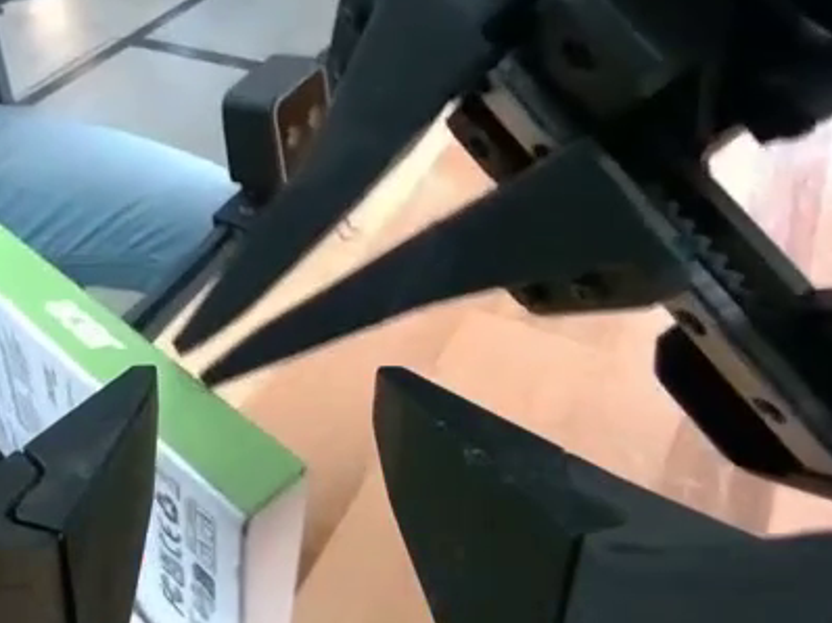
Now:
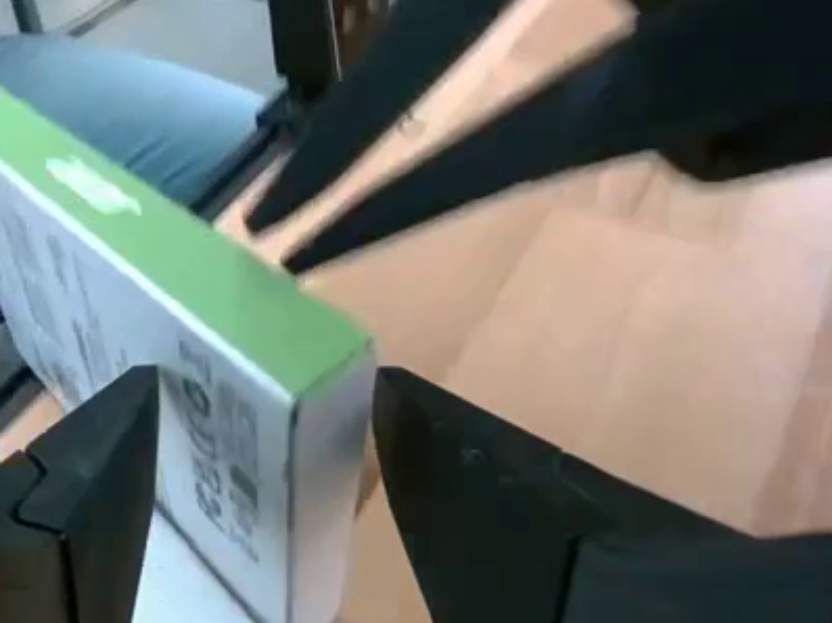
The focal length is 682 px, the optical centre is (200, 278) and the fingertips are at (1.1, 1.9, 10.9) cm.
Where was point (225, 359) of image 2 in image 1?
[192, 482]
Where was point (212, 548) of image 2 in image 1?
out of view
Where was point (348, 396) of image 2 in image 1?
[286, 514]
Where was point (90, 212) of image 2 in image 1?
[80, 347]
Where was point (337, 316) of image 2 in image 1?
[278, 451]
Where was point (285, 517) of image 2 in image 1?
[236, 608]
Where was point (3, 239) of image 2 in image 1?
out of view
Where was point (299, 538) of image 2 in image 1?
out of view
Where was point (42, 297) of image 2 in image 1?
[30, 408]
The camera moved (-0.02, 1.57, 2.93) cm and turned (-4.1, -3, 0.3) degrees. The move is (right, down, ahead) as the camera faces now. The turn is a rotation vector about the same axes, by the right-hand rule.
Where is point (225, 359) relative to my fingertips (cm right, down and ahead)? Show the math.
Match in image 1: (192, 482)
Lens distortion: small
With the camera's turn undone = (192, 482) rotated by (4.1, 3, -0.3) degrees = (228, 430)
Parallax in y = 430 − 359 = 71 px
Pixels from centre = 430 − 278 = 152 px
Depth = (focal length × move down − pixels from centre × move ahead) / parallax = (682 × 1.57 − 152 × 2.93) / 71 = (1070.74 − 445.36) / 71 = 625.38 / 71 = 8.8 cm
Right of the camera = (x − centre x) × depth / focal length = (225 − 200) × 8.8 / 682 = 0.3 cm
Down from the camera = (y − centre y) × depth / focal length = (359 − 278) × 8.8 / 682 = 1.0 cm
Offset = (right, down, depth) − fingertips = (0.3, 1.0, 8.8) − (1.1, 1.9, 10.9) = (-0.8, -0.9, -2.1) cm
Would closing now pinch that exact spot? maybe
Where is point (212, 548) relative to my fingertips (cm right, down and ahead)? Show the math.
Match in image 1: out of view, so can't triangulate
Estimated depth ≈ 13.6 cm
Right of the camera = (x − centre x) × depth / focal length = (212 − 200) × 13.6 / 682 = 0.2 cm
Down from the camera = (y − centre y) × depth / focal length = (548 − 278) × 13.6 / 682 = 5.4 cm
Offset = (right, down, depth) − fingertips = (0.2, 5.4, 13.6) − (1.1, 1.9, 10.9) = (-0.9, 3.5, 2.7) cm
Would closing now pinch that exact spot? no
